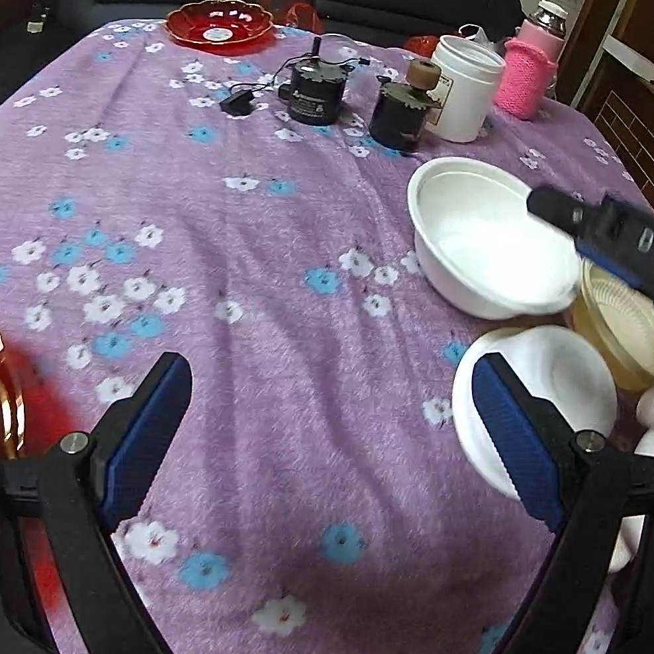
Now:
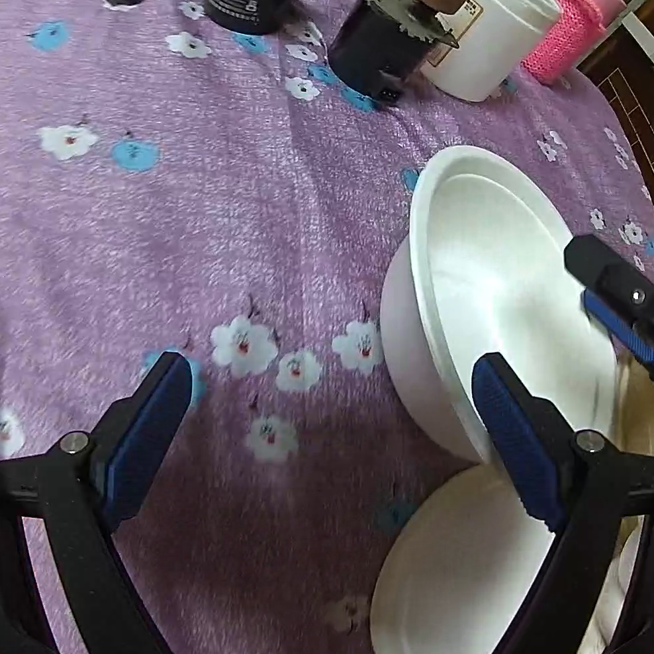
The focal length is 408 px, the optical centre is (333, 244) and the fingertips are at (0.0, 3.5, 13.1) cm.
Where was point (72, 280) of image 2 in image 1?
[261, 242]
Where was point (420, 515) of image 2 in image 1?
[471, 351]
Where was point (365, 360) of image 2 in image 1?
[420, 269]
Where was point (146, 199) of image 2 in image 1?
[293, 205]
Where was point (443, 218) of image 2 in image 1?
[443, 199]
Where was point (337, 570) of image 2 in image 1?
[426, 382]
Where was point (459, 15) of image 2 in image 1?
[439, 88]
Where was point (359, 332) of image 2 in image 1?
[414, 255]
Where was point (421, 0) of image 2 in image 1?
[413, 86]
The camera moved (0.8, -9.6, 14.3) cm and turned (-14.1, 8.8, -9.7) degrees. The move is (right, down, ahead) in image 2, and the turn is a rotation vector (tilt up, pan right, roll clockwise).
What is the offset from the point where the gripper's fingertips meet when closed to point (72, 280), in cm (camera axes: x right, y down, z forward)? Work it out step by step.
Same point in image 1: (261, 242)
Lens distortion: large, but it has little effect on this depth
Without the rotation = (261, 242) rotated by (14.1, -8.8, 9.7) degrees = (200, 119)
Parallax in y = 119 − 280 = -161 px
Pixels from centre = 119 − 244 = -125 px
Depth = (focal length × move down − pixels from centre × move ahead) / parallax = (408 × (-9.6) − (-125) × 14.3) / (-161) = (-3916.8 − (-1787.5)) / (-161) = -2129.3 / (-161) = 13.2 cm
Right of the camera ≈ -9.9 cm
Down from the camera ≈ 1.4 cm
From the fingertips = (right, down, depth) − fingertips = (-9.9, 1.4, 13.2) − (0.0, 3.5, 13.1) = (-9.9, -2.1, 0.1) cm
Between the fingers? no
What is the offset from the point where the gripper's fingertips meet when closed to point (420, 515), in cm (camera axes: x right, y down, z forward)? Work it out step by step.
Same point in image 1: (471, 351)
Lens distortion: too large to triangulate
Estimated depth ≈ 14.1 cm
Right of the camera ≈ 3.7 cm
Down from the camera ≈ 11.4 cm
From the fingertips = (right, down, depth) − fingertips = (3.7, 11.4, 14.1) − (0.0, 3.5, 13.1) = (3.7, 7.9, 1.0) cm
Between the fingers? no
